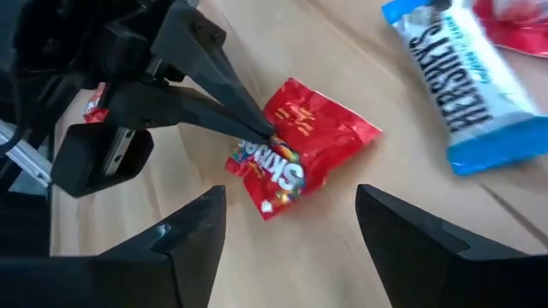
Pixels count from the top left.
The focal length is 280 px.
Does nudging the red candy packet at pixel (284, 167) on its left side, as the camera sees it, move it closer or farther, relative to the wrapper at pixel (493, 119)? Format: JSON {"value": "closer"}
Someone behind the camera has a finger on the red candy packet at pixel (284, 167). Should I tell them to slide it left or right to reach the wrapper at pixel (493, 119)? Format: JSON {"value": "right"}
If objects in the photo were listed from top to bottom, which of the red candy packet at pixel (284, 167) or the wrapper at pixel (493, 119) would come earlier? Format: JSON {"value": "the wrapper"}
